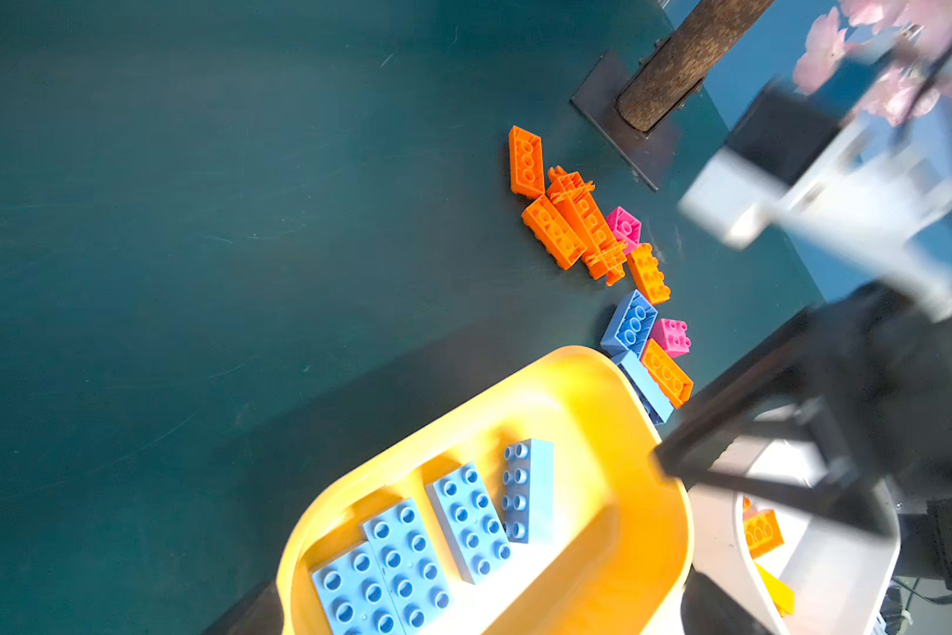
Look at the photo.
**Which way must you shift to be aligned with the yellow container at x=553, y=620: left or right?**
right

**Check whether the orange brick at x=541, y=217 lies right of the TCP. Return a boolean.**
true

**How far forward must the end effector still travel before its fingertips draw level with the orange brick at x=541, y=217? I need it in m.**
approximately 0.313 metres

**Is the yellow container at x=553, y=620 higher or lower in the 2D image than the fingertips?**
lower

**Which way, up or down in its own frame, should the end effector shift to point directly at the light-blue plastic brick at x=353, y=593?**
down

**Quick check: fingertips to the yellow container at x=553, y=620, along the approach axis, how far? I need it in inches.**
approximately 4.3 inches

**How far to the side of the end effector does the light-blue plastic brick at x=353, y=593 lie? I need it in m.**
0.065 metres to the left

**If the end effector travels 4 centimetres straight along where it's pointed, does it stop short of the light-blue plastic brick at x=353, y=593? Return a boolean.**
true

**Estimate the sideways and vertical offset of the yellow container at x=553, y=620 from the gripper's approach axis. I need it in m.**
0.053 metres to the right and 0.182 metres down

